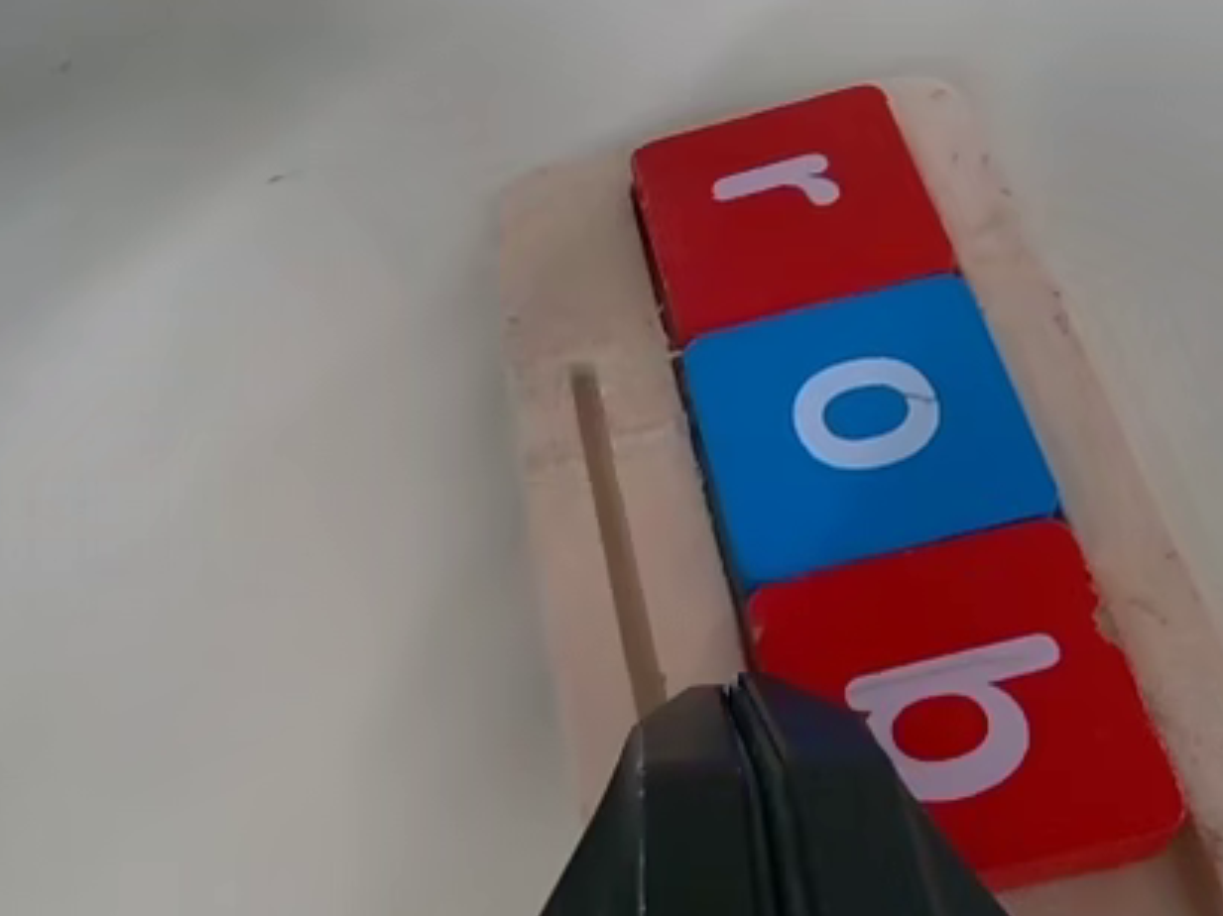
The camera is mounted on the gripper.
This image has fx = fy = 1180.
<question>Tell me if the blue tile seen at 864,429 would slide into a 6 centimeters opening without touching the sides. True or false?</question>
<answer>True.</answer>
